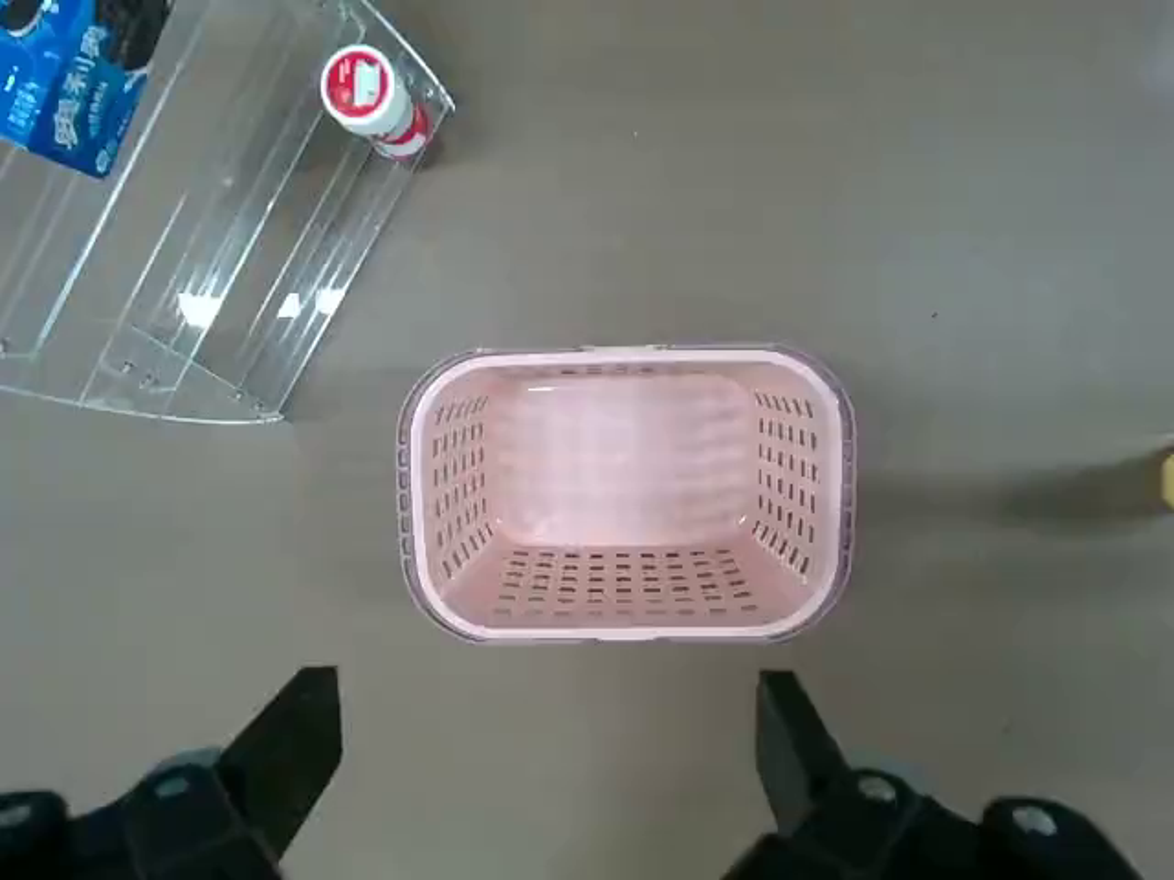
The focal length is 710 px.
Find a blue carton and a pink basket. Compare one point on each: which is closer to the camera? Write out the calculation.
Blue carton: at (76, 55), depth ≈ 36.5 cm
Pink basket: at (597, 494), depth ≈ 64.2 cm
Compare the depths: 36.5 < 64.2
Closer to the camera: blue carton
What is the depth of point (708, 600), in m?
0.53
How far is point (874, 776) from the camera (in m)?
0.10
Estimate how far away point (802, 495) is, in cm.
51.8
